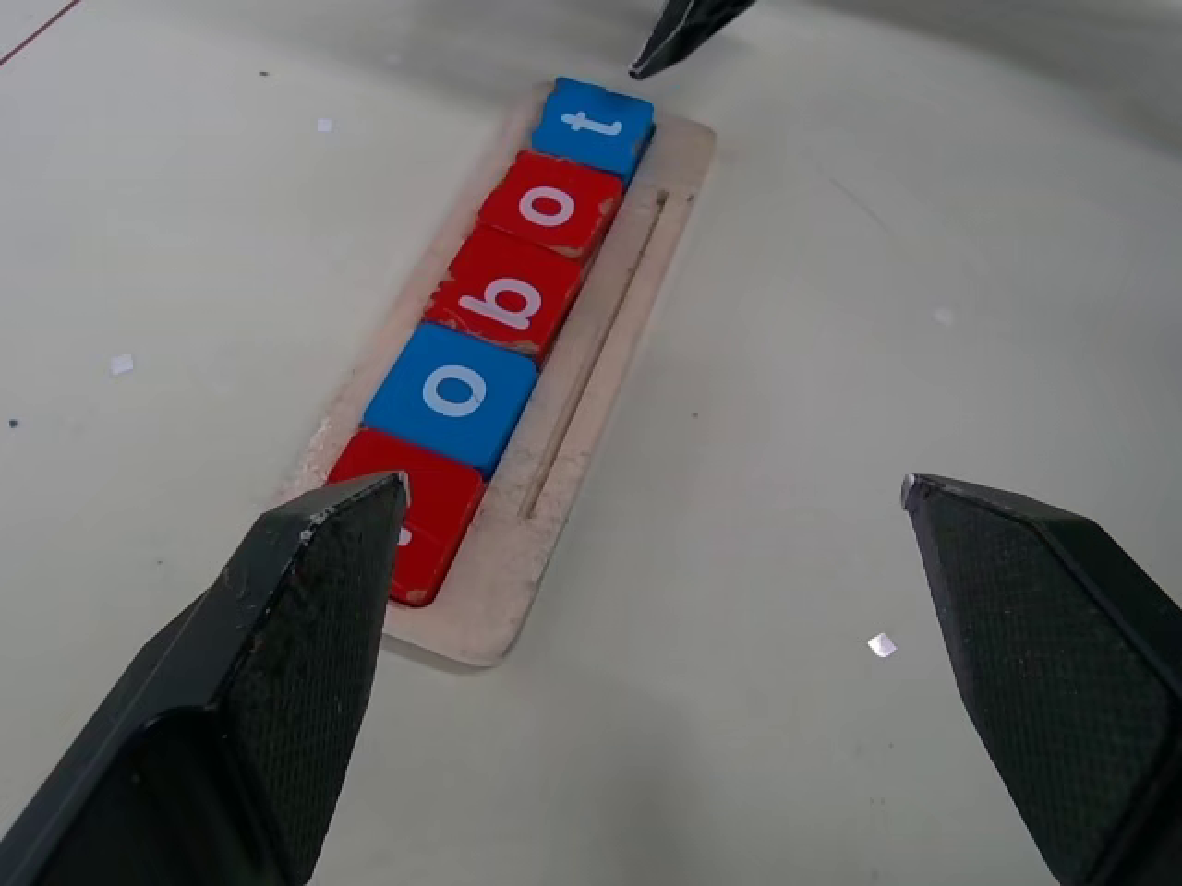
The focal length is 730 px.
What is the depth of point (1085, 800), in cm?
6.5
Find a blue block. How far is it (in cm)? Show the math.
Location: (453, 395)
Endpoints: (392, 368), (516, 421)
Size in the image = √((516 − 392)² + (421 − 368)²) = 135 px
Real size ≈ 3.2 cm
Distance = focal length × real size ÷ size in the image = 730 × 3.2 ÷ 135 = 17.3 cm
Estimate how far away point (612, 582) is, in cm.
15.9
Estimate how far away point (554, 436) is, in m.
0.17
